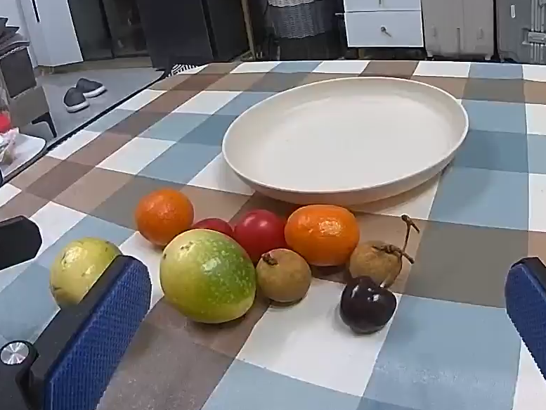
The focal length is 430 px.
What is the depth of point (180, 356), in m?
0.193
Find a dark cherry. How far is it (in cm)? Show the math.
Position in the image: (368, 304)
Edge pixels: (342, 292), (388, 321)
Size in the image = √((388 − 342)² + (321 − 292)²) = 54 px
Actual size ≈ 2.6 cm
Depth = focal length × actual size / size in the image = 430 × 2.6 / 54 = 20.7 cm
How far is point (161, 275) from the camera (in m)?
0.198
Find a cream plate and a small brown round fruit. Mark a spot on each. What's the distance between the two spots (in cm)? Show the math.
Cream plate: pixel (344, 139), depth ≈ 37.1 cm
Small brown round fruit: pixel (282, 272), depth ≈ 21.1 cm
Difference across the image ≈ 7.8 cm
Depth difference = 37.1 − 21.1 = 16.0 cm
Total distance = √(difference across the image² + depth difference²) = √(7.8² + 16.0²) = 17.8 cm
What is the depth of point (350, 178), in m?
0.319
